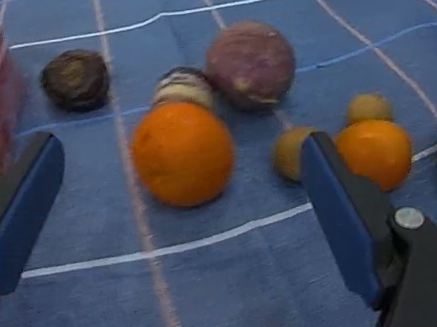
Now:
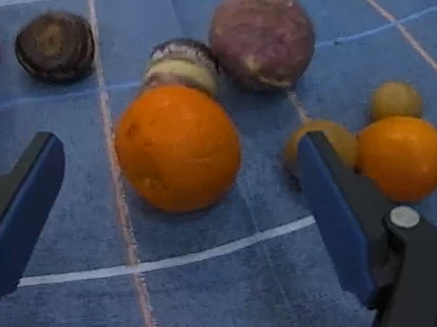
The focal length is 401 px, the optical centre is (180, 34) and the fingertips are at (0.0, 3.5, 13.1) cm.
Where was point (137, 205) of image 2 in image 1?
[150, 202]
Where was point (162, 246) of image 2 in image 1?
[173, 235]
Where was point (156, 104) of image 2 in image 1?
[164, 116]
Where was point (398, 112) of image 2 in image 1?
[369, 116]
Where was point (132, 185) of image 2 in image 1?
[146, 185]
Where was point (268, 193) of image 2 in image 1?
[260, 189]
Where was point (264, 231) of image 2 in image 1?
[258, 220]
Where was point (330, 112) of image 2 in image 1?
[313, 123]
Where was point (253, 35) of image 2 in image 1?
[242, 61]
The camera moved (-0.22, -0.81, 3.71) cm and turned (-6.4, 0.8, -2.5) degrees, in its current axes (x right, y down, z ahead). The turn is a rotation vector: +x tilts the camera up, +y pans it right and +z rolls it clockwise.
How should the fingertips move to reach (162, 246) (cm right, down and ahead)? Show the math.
Match in image 1: (173, 235)
Lens distortion: noticeable, but triangulation still works here
Without the rotation = (173, 235) rotated by (6.4, -0.8, 2.5) degrees = (160, 181)
Parallax in y = 181 - 246 = -65 px
Pixels from centre = 181 - 34 = 147 px
Depth = (focal length × move down - pixels from centre × move ahead) / parallax = (401 × (-0.81) - 147 × 3.71) / (-65) = (-324.81 - 545.37) / (-65) = -870.18 / (-65) = 13.4 cm
Right of the camera ≈ -0.6 cm
Down from the camera ≈ 7.9 cm
From the fingertips = (right, down, depth) - fingertips = (-0.6, 7.9, 13.4) - (0.0, 3.5, 13.1) = (-0.6, 4.4, 0.3) cm
Between the fingers? no
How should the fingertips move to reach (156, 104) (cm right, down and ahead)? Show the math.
Match in image 1: (164, 116)
Lens distortion: small
Without the rotation = (164, 116) rotated by (6.4, -0.8, 2.5) degrees = (156, 69)
Parallax in y = 69 - 104 = -35 px
Pixels from centre = 69 - 34 = 35 px
Depth = (focal length × move down - pixels from centre × move ahead) / parallax = (401 × (-0.81) - 35 × 3.71) / (-35) = (-324.81 - 129.85) / (-35) = -454.66 / (-35) = 13.0 cm
Right of the camera = (x - centre x) × depth / focal length = (156 - 180) × 13.0 / 401 = -0.8 cm
Down from the camera = (y - centre y) × depth / focal length = (104 - 34) × 13.0 / 401 = 2.3 cm
From the fingertips = (right, down, depth) - fingertips = (-0.8, 2.3, 13.0) - (0.0, 3.5, 13.1) = (-0.8, -1.2, -0.1) cm
Between the fingers? maybe
